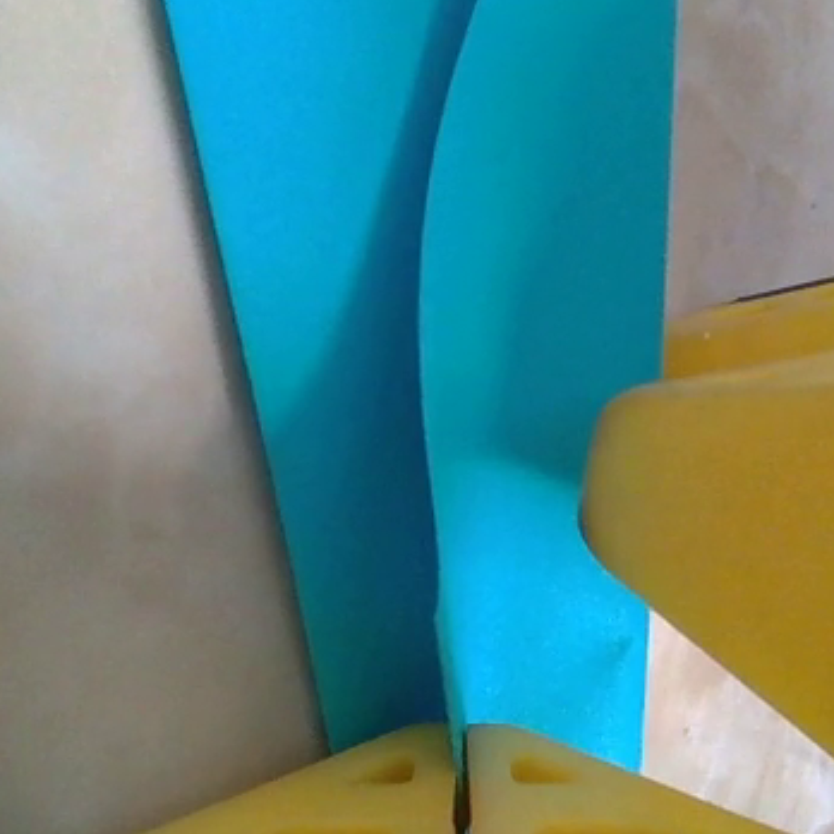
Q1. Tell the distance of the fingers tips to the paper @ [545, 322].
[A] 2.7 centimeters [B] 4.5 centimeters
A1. B

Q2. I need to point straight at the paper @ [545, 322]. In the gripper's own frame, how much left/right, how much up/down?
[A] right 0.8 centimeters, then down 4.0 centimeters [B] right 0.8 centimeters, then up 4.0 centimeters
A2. B

